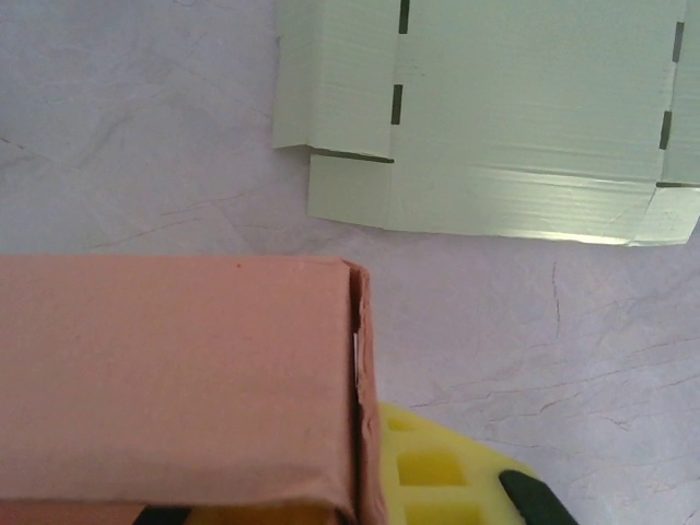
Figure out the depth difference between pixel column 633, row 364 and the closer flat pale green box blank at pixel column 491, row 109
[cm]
4.2
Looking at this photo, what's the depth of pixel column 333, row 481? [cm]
6.0
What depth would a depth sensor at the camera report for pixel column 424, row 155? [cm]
22.1
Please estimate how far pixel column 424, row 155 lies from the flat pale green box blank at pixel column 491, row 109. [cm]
4.2
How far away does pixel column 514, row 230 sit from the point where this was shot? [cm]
23.9
